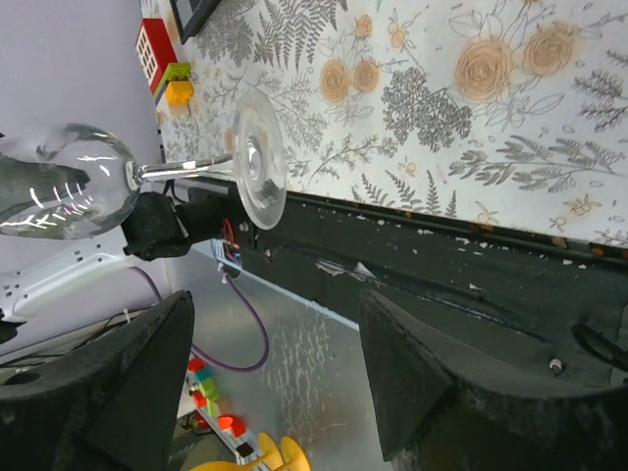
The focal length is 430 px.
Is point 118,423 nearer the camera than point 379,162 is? Yes.
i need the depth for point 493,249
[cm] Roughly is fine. 33 centimeters.
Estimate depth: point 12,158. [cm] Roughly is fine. 22 centimeters.
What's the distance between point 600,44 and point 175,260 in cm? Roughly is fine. 78 centimeters.
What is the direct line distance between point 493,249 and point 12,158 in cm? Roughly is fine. 32 centimeters.
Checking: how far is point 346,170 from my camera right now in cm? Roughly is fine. 42 centimeters.
